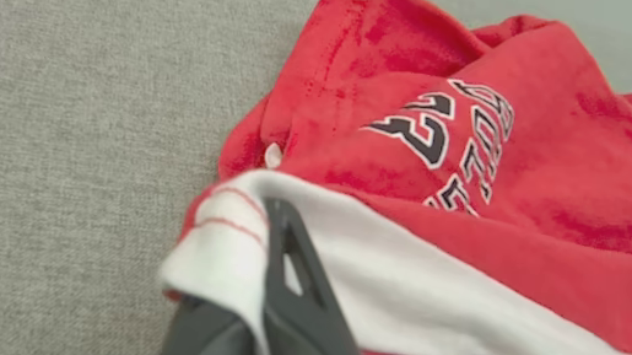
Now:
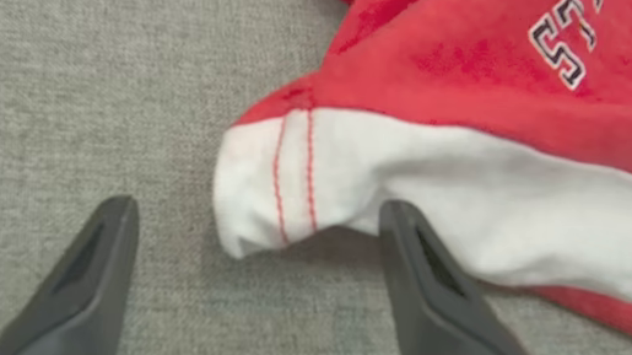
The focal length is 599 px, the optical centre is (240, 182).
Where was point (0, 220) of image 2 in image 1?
out of view
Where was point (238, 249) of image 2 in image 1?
moved
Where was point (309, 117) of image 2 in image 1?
moved
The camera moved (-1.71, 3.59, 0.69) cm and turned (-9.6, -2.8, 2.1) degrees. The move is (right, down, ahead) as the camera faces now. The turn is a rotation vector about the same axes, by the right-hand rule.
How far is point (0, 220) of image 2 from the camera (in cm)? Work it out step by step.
Match in image 1: out of view, so can't triangulate
Depth ≈ 11.2 cm
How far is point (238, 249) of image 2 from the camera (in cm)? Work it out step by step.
Match in image 1: it moved, so can't triangulate
Depth ≈ 10.1 cm
